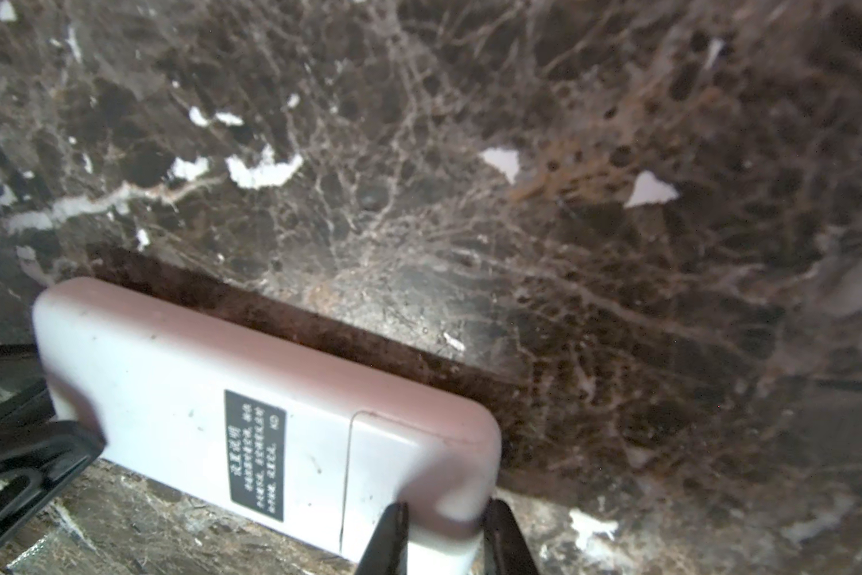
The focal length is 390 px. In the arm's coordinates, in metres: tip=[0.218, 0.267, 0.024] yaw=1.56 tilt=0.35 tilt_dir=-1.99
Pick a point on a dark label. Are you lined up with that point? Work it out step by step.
Dark label: pixel (254, 455)
Where the gripper would land: (436, 522)
Error right in the picture: about -0.048 m
Error up in the picture: about 0.011 m
Picture right, in the arm's axes = (cos(yaw), sin(yaw)) = (cos(1.56), sin(1.56)) = (0.011, 1.000)
Picture up, in the arm's axes = (-sin(yaw), cos(yaw)) = (-1.000, 0.011)
Move = error right * picture right + error up * picture up = -0.048 * (0.011, 1.000) + 0.011 * (-1.000, 0.011) = (-0.012, -0.048) m
New position = tip + move = (0.218, 0.267) + (-0.012, -0.048) = (0.206, 0.219) m
Distance to move = sqrt((-0.012)^2 + (-0.048)^2) = 0.049 m
Lined up (within 0.02 m)? 0.049 >= 0.02, so no
